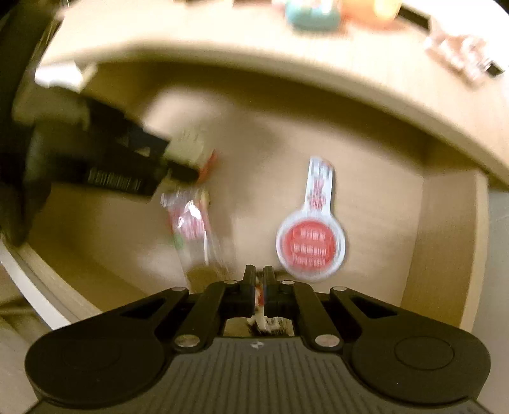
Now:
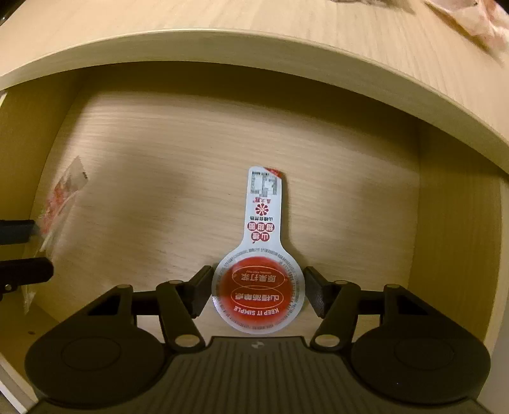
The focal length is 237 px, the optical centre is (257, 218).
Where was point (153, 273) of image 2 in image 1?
[217, 193]
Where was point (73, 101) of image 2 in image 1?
[154, 76]
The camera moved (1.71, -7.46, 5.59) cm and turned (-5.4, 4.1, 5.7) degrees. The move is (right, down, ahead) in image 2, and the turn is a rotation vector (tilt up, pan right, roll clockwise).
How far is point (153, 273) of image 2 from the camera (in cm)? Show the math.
In image 1: (217, 193)
Lens distortion: too large to triangulate
Depth by eye ≈ 14.7 cm
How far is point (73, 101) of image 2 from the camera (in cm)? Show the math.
In image 1: (154, 76)
Lens distortion: too large to triangulate
Depth by eye ≈ 16.4 cm
